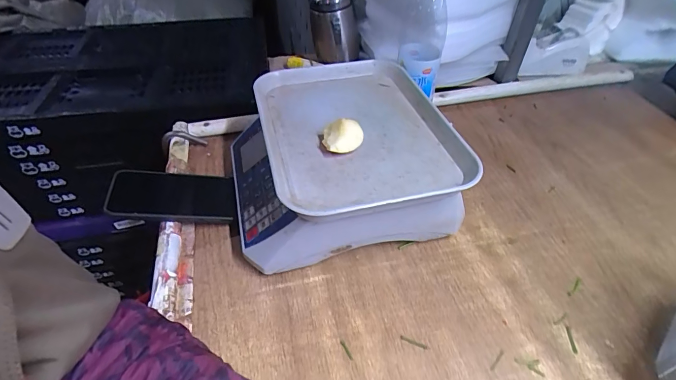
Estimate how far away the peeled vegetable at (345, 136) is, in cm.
42.5
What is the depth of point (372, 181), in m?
0.431
